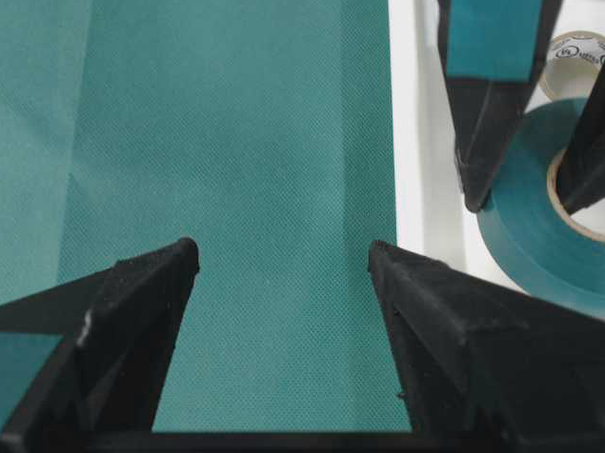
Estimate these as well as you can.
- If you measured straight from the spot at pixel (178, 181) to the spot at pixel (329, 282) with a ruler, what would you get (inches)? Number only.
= 3.0
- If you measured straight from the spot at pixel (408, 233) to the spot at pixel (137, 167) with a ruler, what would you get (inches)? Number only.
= 4.6
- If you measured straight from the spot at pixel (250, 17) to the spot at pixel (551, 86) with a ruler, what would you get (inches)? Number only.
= 5.5
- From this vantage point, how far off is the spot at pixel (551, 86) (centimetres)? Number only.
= 27.8
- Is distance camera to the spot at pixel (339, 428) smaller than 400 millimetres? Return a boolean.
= True
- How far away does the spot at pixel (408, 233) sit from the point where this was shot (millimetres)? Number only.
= 229
